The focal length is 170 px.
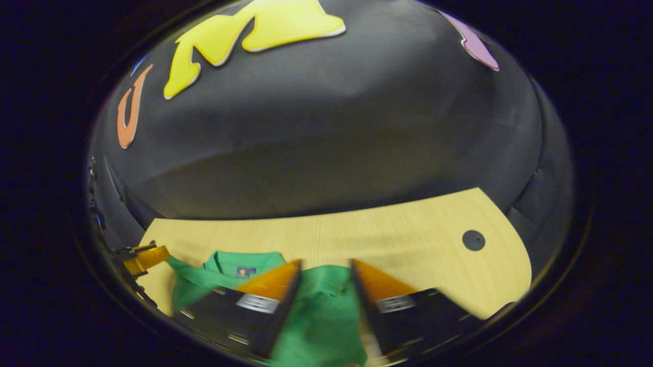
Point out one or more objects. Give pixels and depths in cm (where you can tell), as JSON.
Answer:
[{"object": "shirt", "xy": [321, 316]}, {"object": "collar", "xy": [240, 262], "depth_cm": 23.3}]

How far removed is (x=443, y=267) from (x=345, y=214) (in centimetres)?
21.5

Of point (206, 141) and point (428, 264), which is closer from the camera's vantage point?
point (428, 264)

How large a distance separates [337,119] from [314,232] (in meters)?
0.22

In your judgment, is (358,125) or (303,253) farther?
(303,253)

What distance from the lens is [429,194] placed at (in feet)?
1.02

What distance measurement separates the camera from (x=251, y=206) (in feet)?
1.03

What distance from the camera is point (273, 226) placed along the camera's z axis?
310 millimetres

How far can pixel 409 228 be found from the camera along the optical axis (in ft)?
0.84

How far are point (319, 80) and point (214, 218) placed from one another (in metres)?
0.41

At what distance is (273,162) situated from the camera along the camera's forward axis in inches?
9.75

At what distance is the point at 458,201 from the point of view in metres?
0.28

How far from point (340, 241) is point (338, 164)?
0.479 ft

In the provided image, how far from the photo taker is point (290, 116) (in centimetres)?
20.1

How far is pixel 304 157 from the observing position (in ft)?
0.80

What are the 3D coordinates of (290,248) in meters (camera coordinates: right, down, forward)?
(-0.064, 0.120, 0.262)

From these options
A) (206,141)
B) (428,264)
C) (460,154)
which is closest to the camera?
(428,264)

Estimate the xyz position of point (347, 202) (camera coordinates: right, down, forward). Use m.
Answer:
(0.039, 0.031, 0.312)
